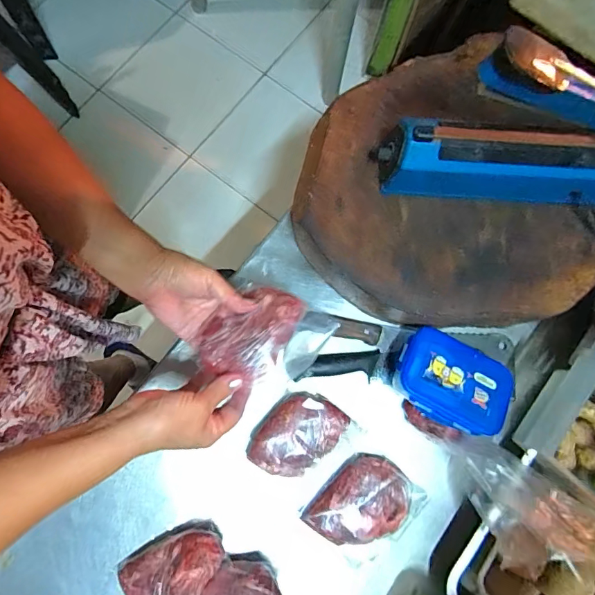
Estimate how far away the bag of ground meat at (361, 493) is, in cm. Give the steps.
Opposite edges: (395, 463), (330, 542)
Actual span ≈ 13.2 cm
Apparent span = √((395 - 330)² + (542 - 463)²) = 102 px
Focal length ≈ 420 px
Depth = focal length × actual span / apparent span = 420 × 13.2 / 102 = 54.4 cm
